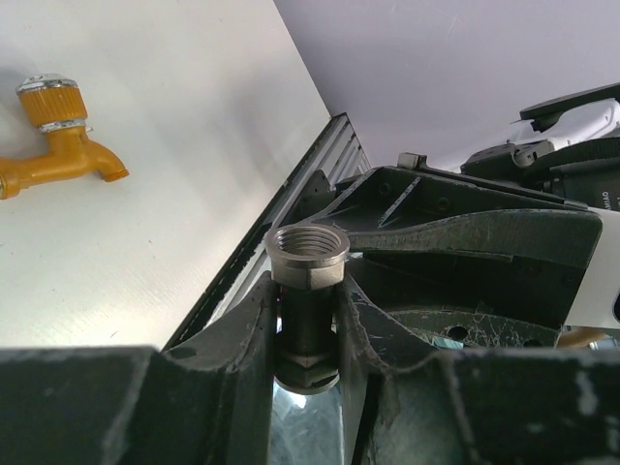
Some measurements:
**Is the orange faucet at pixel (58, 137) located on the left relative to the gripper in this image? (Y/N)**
Y

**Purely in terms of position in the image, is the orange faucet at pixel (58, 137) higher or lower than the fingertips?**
higher

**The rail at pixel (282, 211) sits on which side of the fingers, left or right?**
left

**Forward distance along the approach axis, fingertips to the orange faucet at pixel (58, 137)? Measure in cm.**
about 14.5 centimetres

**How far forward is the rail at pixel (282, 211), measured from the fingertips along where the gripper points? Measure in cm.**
about 26.8 centimetres

